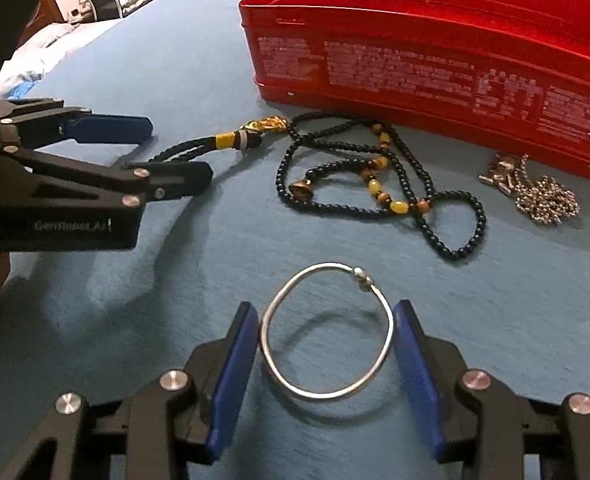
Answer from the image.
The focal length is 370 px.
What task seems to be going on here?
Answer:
A gripper seems to be picking up or placing a metal ring among some jewellery on a flat surface.
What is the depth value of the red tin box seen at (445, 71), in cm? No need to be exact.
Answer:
The red tin box seen at (445, 71) lies at roughly 16 cm from the camera.
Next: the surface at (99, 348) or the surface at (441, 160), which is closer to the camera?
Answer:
For the surface at (99, 348) versus the surface at (441, 160), closer to the camera is the surface at (99, 348).
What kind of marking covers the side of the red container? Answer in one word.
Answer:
Text
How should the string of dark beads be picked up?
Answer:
Grip it gently and lift it slowly so the string doesn't snag or snap.
